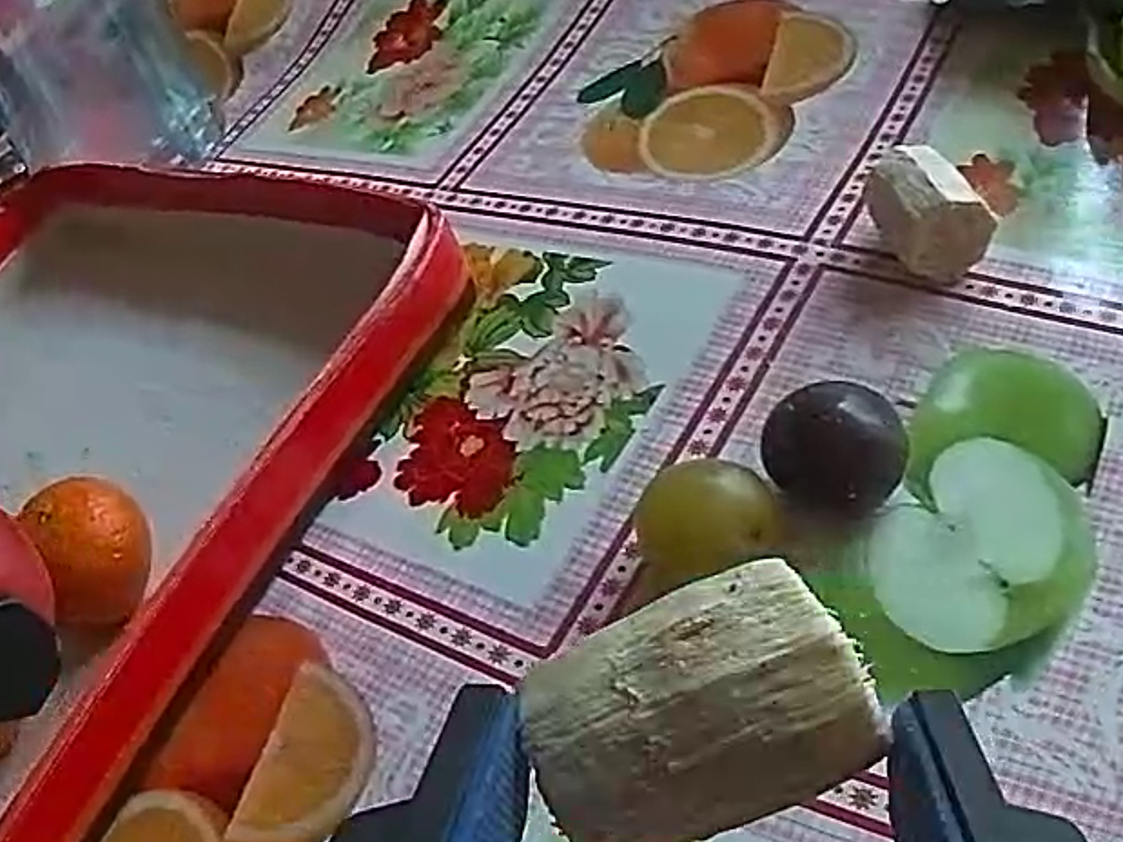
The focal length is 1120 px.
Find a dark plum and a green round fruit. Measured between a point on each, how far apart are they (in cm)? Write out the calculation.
Dark plum: at (830, 447), depth ≈ 20.7 cm
Green round fruit: at (703, 516), depth ≈ 19.9 cm
Offset across the image ≈ 2.7 cm
Depth offset = 20.7 − 19.9 = 0.8 cm
Straight-line distance = √(offset across the image² + depth offset²) = √(2.7² + 0.8²) = 2.8 cm
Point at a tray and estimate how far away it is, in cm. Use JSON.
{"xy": [236, 561], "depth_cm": 21.8}
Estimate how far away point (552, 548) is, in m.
0.227
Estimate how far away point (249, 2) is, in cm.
42.1
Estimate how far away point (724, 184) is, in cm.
29.6
